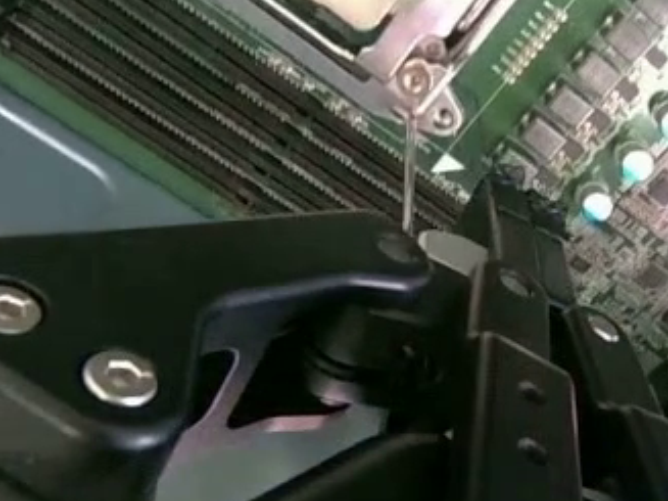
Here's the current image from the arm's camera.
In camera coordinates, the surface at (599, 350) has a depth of one hundred eleven millimetres.
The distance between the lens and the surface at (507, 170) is two hundred four millimetres.
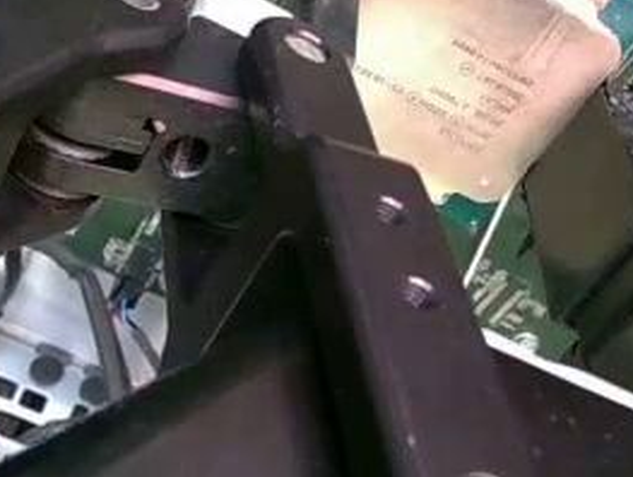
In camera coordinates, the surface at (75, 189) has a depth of one hundred four millimetres.
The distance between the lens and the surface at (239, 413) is seventy millimetres.
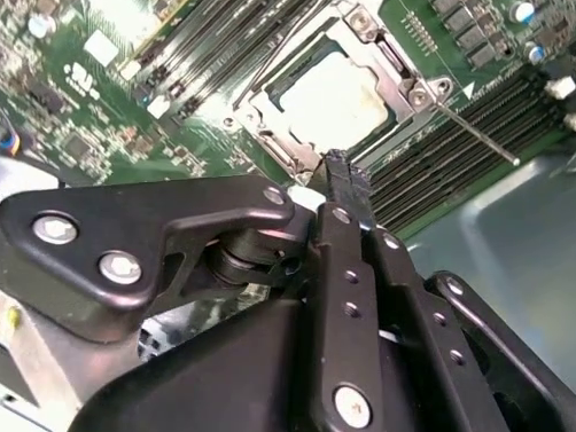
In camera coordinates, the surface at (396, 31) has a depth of two hundred nine millimetres.
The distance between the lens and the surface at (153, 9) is two hundred twelve millimetres.
